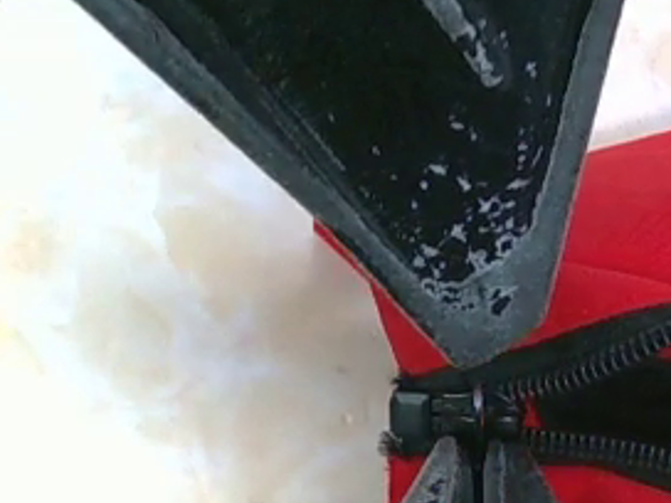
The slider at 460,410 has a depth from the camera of 143 mm.
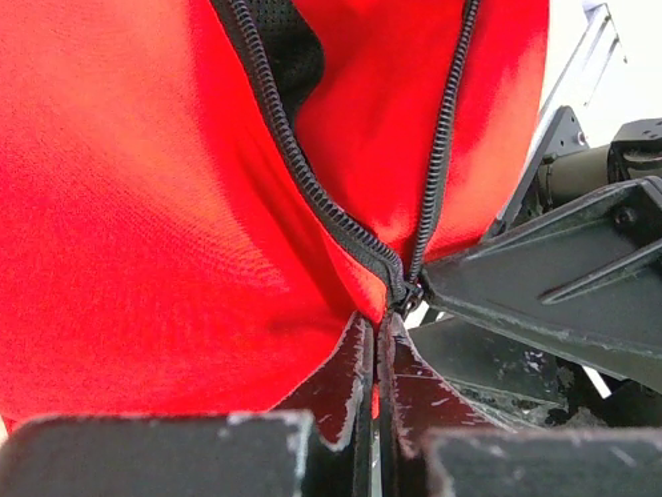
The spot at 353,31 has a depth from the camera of 188 mm.
